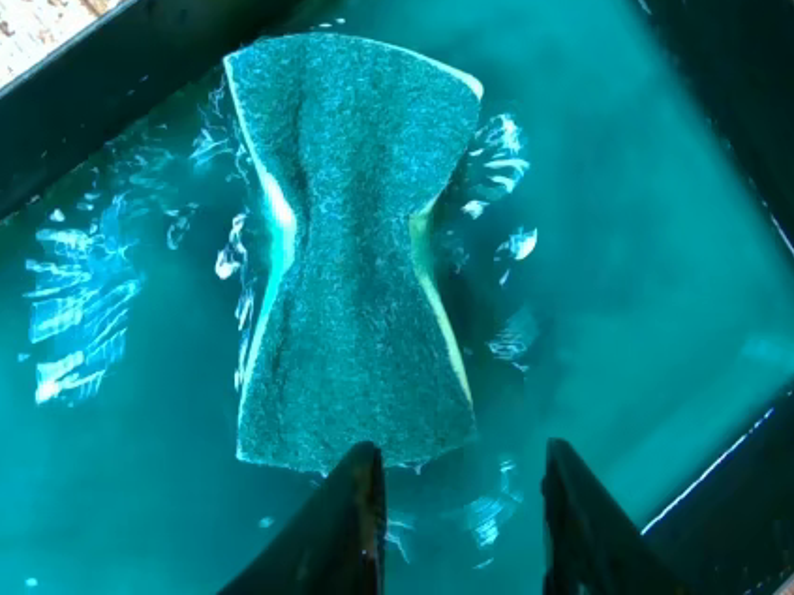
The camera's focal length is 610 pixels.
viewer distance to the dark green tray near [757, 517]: 166 millimetres
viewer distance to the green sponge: 121 millimetres
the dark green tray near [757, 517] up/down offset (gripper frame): 65 millimetres down
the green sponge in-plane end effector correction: 20 millimetres to the left, 46 millimetres up
